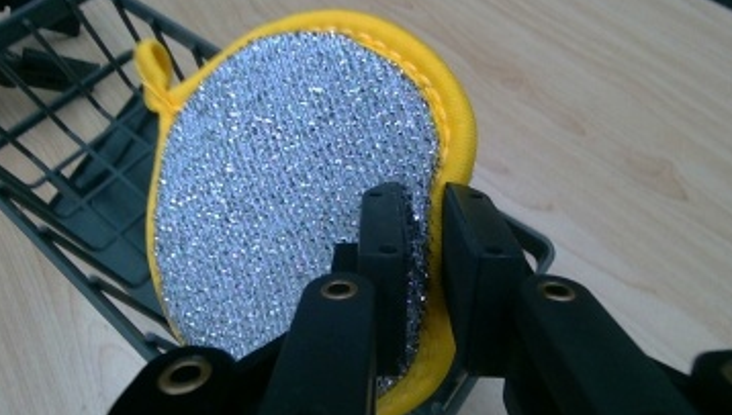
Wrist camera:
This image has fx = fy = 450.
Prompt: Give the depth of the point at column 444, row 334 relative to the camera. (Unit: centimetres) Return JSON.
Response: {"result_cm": 9.9}

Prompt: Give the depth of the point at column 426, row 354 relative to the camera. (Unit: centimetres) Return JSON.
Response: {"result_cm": 9.8}

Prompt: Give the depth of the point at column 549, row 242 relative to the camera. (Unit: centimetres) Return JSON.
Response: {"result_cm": 12.0}

